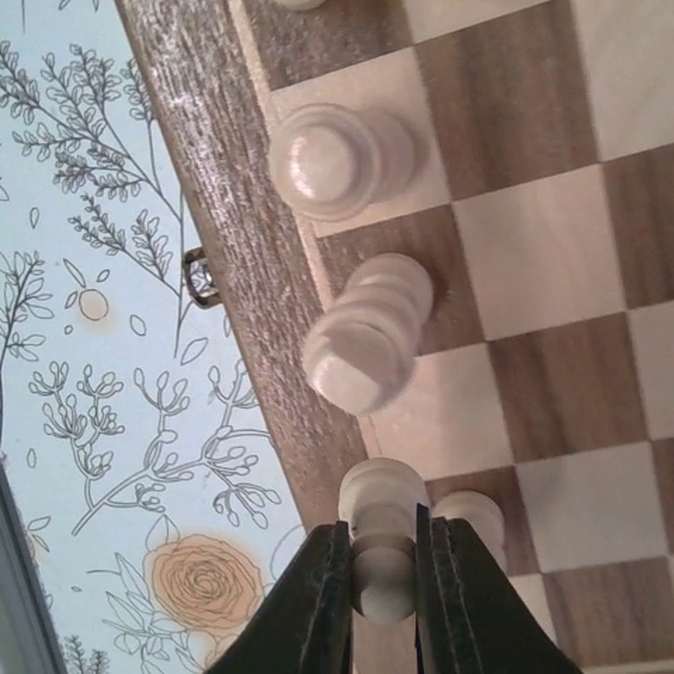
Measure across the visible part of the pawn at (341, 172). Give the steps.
Real size: about 1.5 cm
Opposite edges: (341, 107), (341, 219)
Size in pixels = 219 - 107 = 112 px
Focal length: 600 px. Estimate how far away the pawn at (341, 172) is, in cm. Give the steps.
Distance from the camera = focal length * real size / size in pixels = 600 * 1.5 / 112 = 8.0 cm
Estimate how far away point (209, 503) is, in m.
0.185
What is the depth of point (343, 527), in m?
0.090
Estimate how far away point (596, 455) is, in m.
0.136
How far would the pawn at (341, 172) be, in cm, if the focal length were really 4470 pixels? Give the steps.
Distance from the camera = focal length * real size / size in pixels = 4470 * 1.5 / 112 = 59.9 cm
